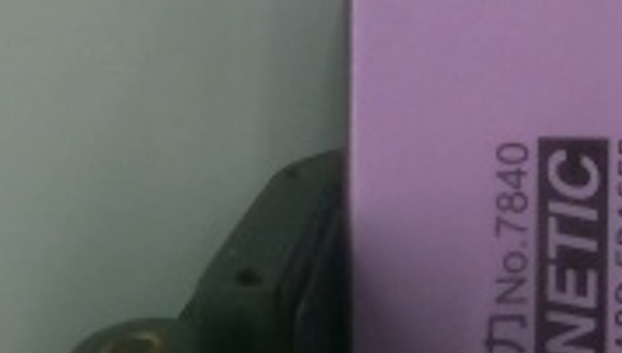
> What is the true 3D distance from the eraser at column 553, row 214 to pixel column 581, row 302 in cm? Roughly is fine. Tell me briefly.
roughly 1 cm
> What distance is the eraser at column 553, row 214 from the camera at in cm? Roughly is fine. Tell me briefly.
About 8 cm from the camera.
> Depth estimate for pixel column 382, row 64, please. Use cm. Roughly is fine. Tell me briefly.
Depth: 8 cm.
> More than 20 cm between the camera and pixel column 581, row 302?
no
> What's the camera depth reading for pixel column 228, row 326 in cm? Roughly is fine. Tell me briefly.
Around 7 cm.
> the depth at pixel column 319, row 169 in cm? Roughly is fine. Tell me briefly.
9 cm, roughly.
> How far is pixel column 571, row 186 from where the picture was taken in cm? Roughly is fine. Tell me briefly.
8 cm, roughly.
